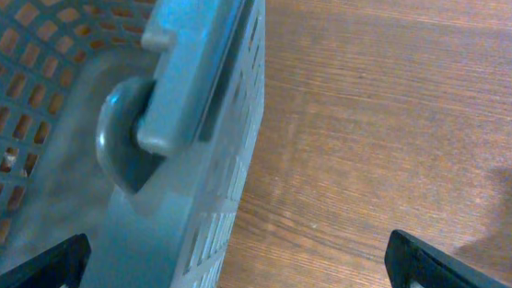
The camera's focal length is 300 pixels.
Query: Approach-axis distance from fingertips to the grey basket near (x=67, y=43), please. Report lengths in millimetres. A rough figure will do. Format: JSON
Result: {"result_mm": 283}
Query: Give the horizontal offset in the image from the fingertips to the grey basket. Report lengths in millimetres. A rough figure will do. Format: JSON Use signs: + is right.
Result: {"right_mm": -199}
